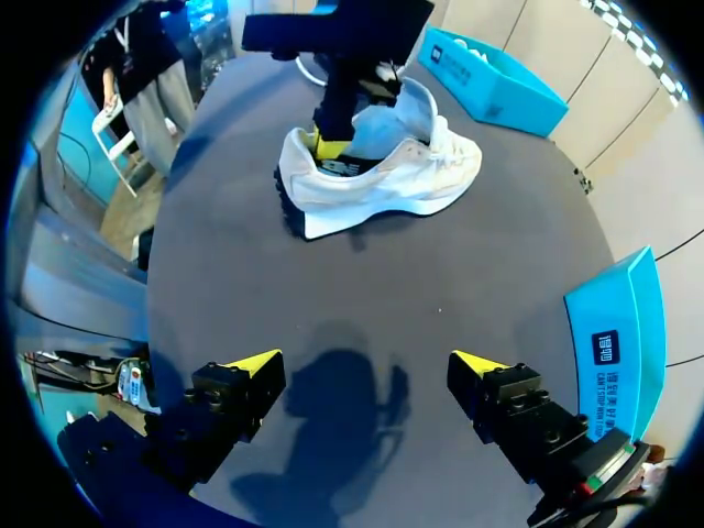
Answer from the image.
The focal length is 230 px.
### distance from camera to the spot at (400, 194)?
approximately 240 mm

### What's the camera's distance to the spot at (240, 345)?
approximately 225 mm

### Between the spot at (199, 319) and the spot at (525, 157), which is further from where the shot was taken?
the spot at (525, 157)

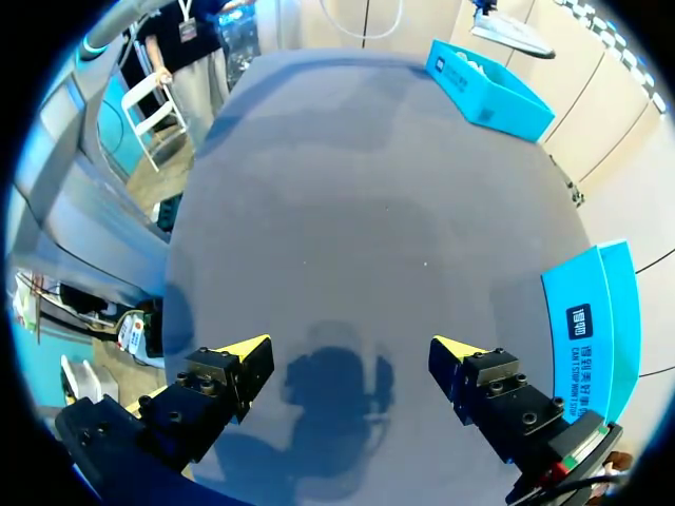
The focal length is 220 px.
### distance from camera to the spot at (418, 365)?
approximately 248 mm

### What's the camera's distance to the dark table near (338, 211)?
approximately 314 mm

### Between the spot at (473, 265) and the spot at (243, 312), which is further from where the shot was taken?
the spot at (473, 265)

